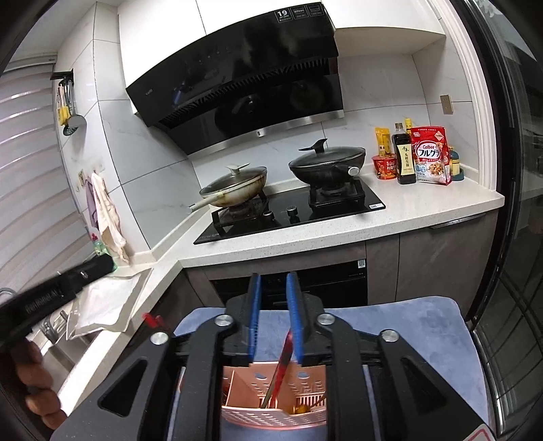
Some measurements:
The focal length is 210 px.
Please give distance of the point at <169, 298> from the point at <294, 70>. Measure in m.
It comes to 1.024m.

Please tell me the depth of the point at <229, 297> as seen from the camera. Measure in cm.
It's about 83.6cm away.

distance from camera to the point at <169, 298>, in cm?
67.7cm or so.

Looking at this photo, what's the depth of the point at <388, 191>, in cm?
About 76.3cm.

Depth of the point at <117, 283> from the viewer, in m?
Close to 0.684m.

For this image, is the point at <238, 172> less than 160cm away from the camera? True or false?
true

